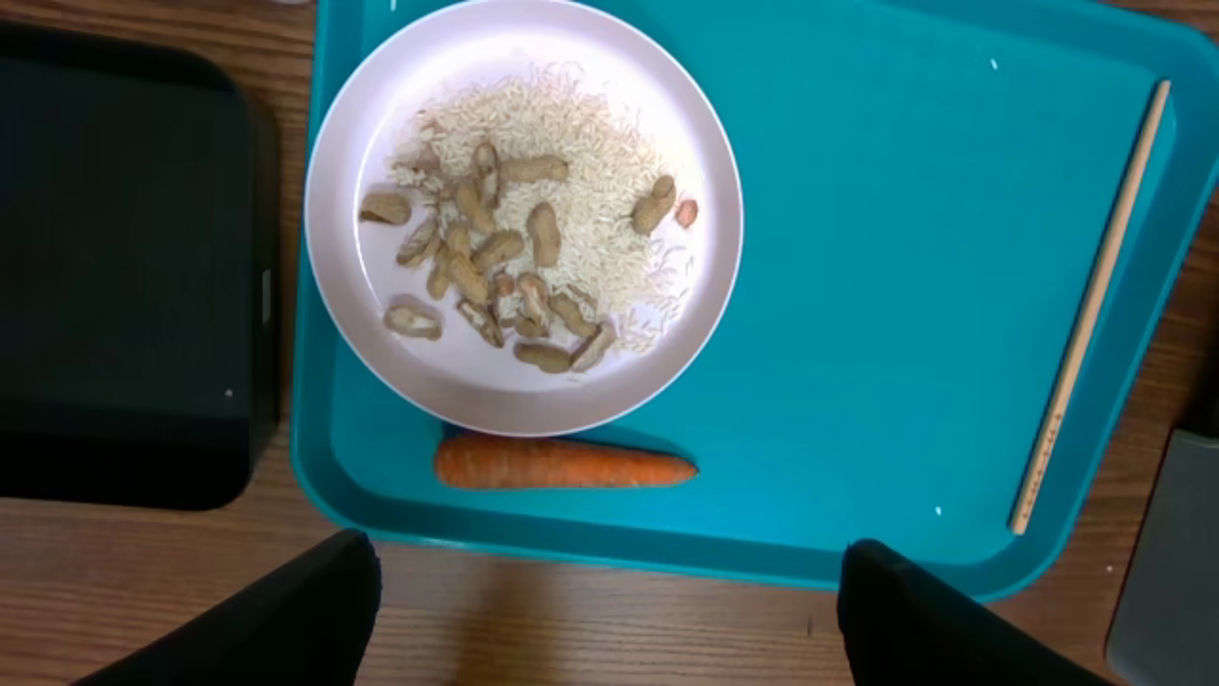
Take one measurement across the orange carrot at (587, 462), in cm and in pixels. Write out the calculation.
True size: about 12.3 cm
Edge pixels: (435, 462), (686, 462)
Size in pixels = 686 - 435 = 251 px
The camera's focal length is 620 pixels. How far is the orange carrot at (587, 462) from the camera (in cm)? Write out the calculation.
Distance = focal length * true size / size in pixels = 620 * 12.3 / 251 = 30.4 cm
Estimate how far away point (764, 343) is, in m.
0.311
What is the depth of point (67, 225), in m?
0.266
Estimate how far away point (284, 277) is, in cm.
28.4
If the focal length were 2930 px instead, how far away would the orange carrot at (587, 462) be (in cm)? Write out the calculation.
Distance = focal length * true size / size in pixels = 2930 * 12.3 / 251 = 143.6 cm
